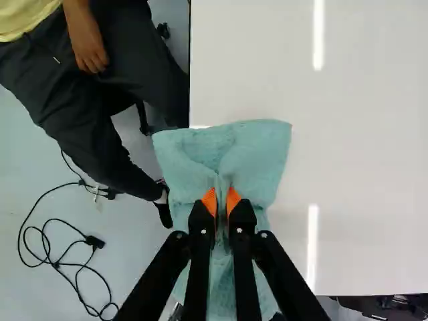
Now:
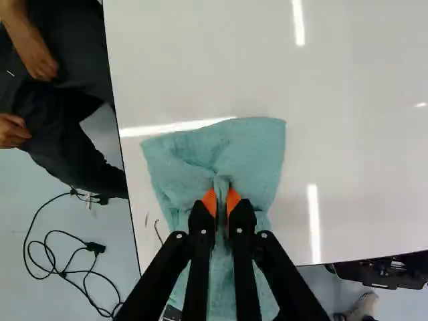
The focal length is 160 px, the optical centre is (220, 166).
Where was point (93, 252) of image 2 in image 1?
[91, 246]
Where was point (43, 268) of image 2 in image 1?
[36, 256]
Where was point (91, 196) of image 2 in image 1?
[99, 189]
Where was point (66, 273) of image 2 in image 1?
[59, 264]
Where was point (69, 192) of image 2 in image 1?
[78, 182]
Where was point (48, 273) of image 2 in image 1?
[40, 261]
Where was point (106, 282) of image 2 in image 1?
[99, 279]
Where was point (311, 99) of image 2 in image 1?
[382, 135]
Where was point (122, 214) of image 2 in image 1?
[128, 211]
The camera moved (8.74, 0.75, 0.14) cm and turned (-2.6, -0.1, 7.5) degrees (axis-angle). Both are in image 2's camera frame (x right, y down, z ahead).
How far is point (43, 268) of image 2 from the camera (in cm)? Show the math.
In image 1: (36, 256)
Lens distortion: too large to triangulate
Depth ≈ 113.5 cm
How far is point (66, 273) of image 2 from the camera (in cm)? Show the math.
In image 1: (59, 264)
Lens distortion: too large to triangulate
Depth ≈ 112.1 cm
